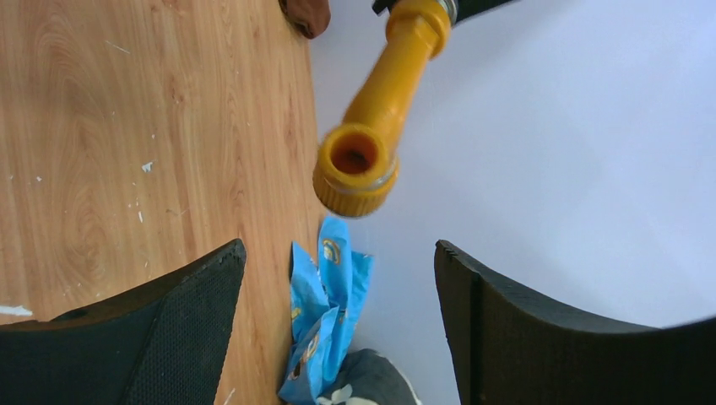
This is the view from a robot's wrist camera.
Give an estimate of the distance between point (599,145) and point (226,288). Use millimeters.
730
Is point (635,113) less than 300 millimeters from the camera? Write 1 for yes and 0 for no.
0
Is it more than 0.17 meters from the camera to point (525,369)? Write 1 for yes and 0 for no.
0
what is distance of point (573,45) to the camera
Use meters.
0.64
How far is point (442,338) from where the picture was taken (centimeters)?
73
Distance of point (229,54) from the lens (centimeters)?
44
